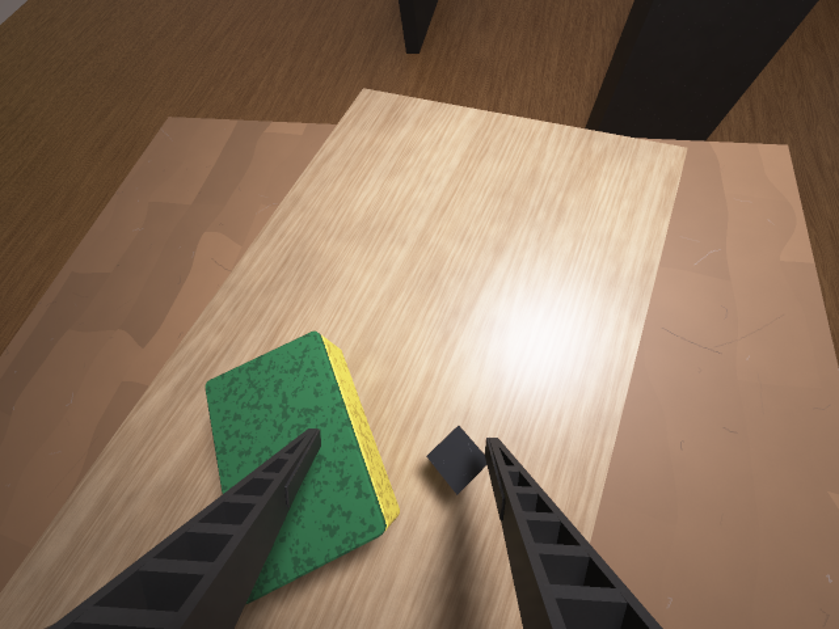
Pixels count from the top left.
- Are my finger tips less than 0.73 inches off from the sponge near 340,472? Yes or no?
- No.
- In the gripper frame, how far must I translate up or down so I'm aligned with point 611,535, in inches?
- Down: 2.3 inches.
- find the forward offset of the block near 458,459 from the fingertips along the tool axis
(in inches)
- 0.5 inches.
